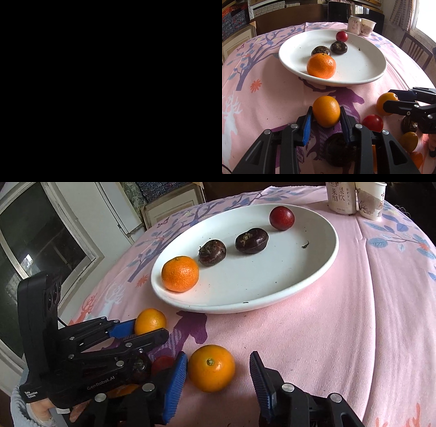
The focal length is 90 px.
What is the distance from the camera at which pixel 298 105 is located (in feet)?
0.427

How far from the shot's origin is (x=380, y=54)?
7.83 inches

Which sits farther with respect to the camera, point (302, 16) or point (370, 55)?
point (302, 16)

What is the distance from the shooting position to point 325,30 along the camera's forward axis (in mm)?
271

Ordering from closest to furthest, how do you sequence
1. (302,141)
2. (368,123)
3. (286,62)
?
(302,141), (368,123), (286,62)

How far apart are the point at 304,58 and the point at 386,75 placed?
8.12 inches

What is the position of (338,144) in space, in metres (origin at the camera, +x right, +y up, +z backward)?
(0.010, -0.059, -0.079)

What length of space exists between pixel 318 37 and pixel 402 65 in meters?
0.301

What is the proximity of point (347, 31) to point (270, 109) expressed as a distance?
43.1 cm

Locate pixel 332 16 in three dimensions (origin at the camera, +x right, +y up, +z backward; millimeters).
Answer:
(52, 822, -817)

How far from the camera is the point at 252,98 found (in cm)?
12.5

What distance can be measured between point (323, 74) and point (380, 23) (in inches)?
60.53

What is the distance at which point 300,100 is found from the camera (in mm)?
136

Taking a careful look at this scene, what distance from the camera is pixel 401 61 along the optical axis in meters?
0.245

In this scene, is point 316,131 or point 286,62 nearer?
point 316,131

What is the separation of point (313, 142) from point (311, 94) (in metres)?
0.075

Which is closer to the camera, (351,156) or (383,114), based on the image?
(351,156)

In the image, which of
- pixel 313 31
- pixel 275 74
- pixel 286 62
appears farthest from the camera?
pixel 313 31

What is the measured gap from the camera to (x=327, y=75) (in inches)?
5.17

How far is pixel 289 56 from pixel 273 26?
96.9 centimetres

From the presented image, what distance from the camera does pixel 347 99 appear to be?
0.143 meters

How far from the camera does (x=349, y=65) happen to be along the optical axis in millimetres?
192

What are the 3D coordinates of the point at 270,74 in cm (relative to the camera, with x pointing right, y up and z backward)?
(-12.7, 2.8, -16.5)
